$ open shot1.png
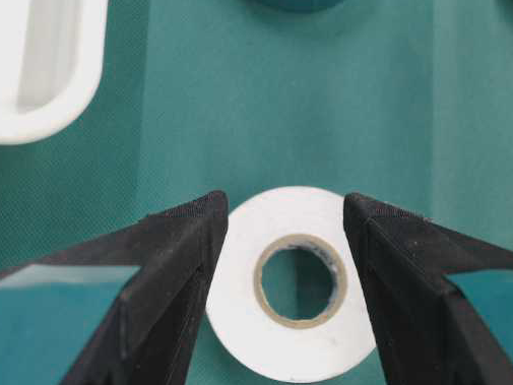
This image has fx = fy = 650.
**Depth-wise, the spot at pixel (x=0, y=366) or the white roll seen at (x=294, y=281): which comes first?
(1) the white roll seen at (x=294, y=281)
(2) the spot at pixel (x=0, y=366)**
2

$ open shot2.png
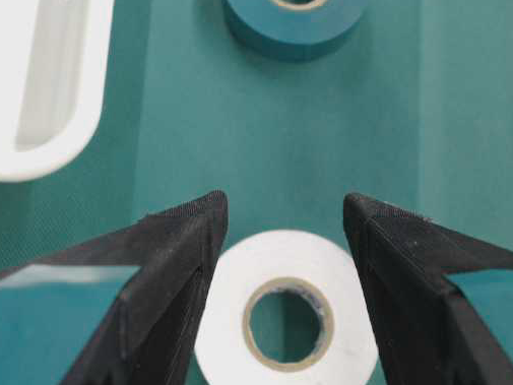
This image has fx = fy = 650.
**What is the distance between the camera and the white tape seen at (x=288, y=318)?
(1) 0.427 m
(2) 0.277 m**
2

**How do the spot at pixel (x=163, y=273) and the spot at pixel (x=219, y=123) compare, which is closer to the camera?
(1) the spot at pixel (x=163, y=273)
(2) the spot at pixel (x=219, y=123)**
1

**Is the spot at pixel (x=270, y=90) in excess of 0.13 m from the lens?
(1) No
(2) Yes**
2

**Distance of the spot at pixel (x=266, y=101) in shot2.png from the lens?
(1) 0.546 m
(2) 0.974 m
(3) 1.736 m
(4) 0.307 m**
4

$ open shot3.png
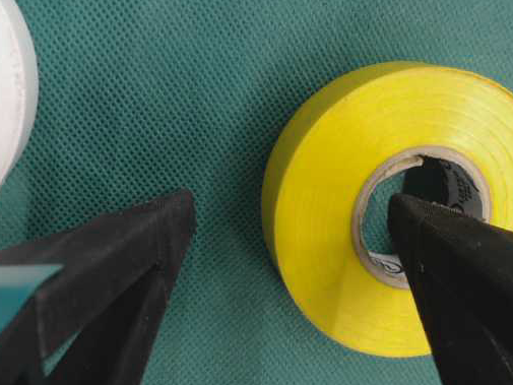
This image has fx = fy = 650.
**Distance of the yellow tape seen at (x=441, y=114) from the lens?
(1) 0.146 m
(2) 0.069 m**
1

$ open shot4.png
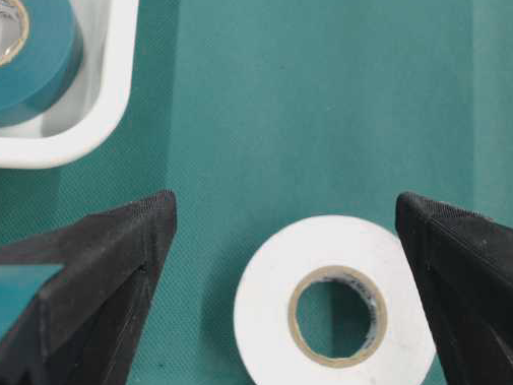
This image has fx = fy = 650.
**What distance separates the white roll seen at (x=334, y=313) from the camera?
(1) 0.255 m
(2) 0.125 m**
1

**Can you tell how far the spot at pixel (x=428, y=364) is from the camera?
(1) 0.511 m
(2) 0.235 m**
2

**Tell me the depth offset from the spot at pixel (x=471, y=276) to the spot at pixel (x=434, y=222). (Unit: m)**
0.021 m

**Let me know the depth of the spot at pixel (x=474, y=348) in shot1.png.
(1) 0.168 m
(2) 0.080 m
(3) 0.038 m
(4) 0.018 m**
2

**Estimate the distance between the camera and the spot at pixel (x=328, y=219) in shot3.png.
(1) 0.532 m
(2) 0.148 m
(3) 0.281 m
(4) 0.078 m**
2

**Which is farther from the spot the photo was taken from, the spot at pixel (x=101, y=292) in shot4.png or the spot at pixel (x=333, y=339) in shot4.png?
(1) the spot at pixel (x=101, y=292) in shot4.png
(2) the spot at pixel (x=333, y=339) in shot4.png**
2

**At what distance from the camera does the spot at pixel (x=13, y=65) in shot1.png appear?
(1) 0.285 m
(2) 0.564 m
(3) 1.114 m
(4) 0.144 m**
1

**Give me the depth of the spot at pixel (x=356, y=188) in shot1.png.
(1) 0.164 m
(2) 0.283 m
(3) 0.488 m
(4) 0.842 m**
2

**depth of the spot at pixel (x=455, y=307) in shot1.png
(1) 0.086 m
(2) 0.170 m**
1

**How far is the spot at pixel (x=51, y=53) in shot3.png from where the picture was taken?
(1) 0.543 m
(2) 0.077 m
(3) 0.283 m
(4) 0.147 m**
4

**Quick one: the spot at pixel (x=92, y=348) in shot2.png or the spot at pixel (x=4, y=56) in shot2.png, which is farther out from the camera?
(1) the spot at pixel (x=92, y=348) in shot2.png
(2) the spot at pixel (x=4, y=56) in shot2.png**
2

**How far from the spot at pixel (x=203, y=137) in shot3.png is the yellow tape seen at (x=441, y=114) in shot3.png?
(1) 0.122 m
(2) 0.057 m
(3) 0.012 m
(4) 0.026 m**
2

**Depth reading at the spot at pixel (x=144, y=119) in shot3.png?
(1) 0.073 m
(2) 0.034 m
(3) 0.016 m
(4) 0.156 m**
4

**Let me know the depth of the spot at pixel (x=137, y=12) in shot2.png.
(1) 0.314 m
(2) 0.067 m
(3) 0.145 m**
1

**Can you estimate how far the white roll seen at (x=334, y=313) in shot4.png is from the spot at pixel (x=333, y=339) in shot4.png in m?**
0.010 m

